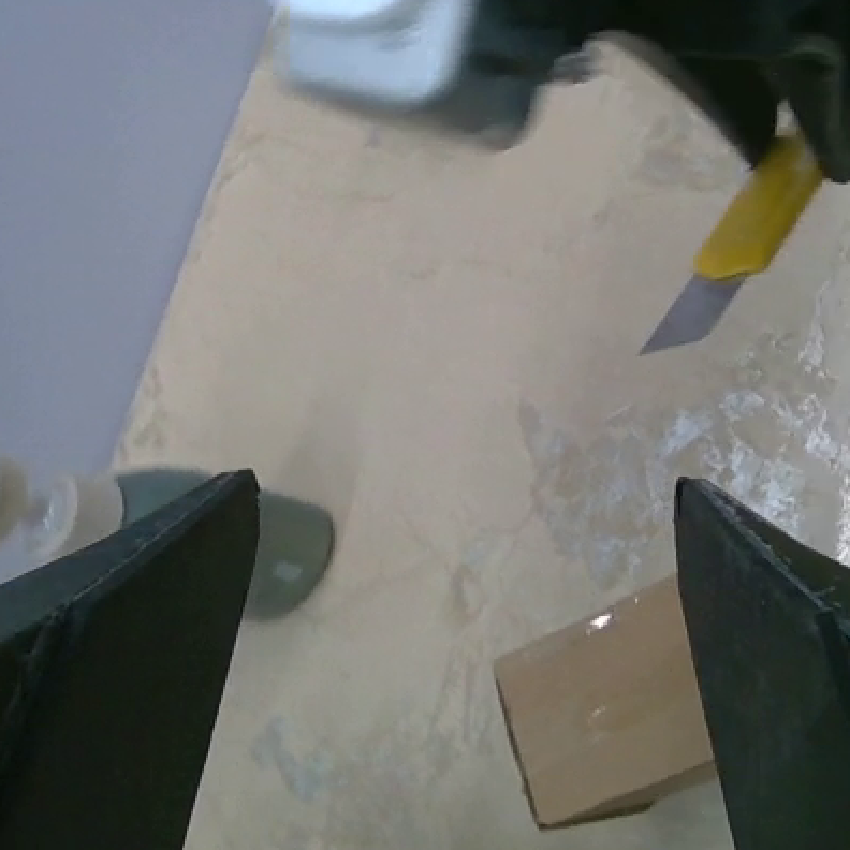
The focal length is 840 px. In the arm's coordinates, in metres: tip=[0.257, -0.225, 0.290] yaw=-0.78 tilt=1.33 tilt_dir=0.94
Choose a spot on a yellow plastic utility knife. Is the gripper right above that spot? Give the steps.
Yellow plastic utility knife: at (765, 211)
Spot straight below the gripper: (819, 643)
Offset right in the picture ≈ 0.042 m (as if seen from straight overhead; perspective puts the point's pixel left of the landing spot)
Offset up in the picture ≈ 0.102 m
Picture right, in the arm's axes = (cos(yaw), sin(yaw)) = (cos(-0.78), sin(-0.78)) = (0.711, -0.703)
Picture up, in the arm's axes = (-sin(yaw), cos(yaw)) = (0.703, 0.711)
Move = offset right × picture right + offset up × picture up = 0.042 × (0.711, -0.703) + 0.102 × (0.703, 0.711) = (0.102, 0.043) m
Goal = tip + move = (0.257, -0.225) + (0.102, 0.043) = (0.359, -0.182) m
Length of the move = √(0.102² + 0.043²) = 0.111 m
Lined up (within 0.02 m)? 0.111 ≥ 0.02, so no
